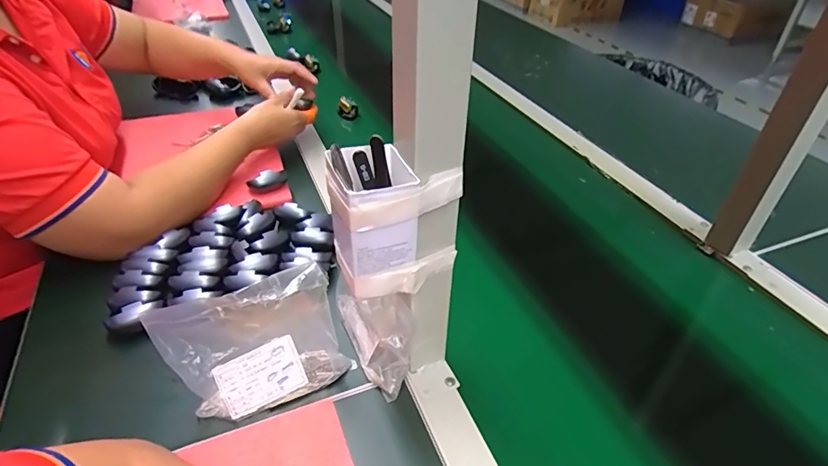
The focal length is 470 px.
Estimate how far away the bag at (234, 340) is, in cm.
41.3
